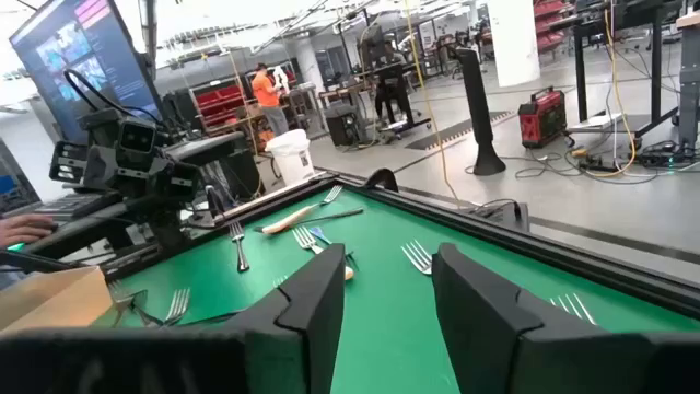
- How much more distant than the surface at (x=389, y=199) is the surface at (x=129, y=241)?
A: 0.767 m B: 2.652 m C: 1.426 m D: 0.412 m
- D
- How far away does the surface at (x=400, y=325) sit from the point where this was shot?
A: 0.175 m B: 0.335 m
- B
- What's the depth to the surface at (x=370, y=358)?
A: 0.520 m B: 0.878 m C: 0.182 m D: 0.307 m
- D
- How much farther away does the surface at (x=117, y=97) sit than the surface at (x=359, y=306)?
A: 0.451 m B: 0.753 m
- B
